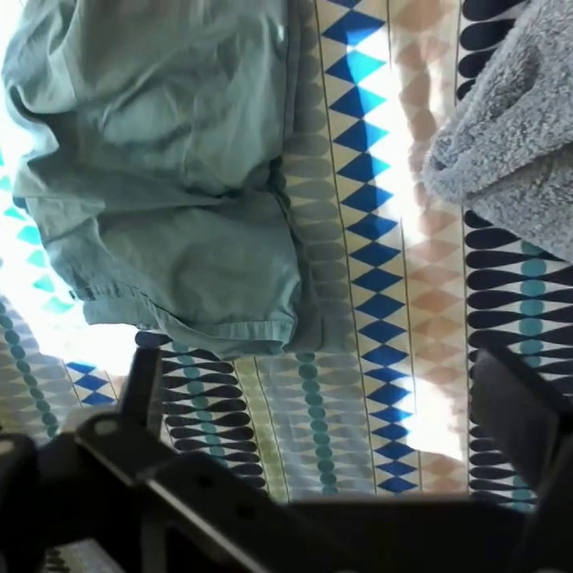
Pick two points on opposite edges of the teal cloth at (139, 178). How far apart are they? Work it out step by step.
Actual size: about 20.5 cm
Edges: (15, 190), (270, 166)
Size in the image = sqrt((270 - 15)^2 + (190 - 166)^2) = 256 px
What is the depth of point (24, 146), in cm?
48.0
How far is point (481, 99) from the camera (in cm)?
35.4
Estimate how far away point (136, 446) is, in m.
0.109
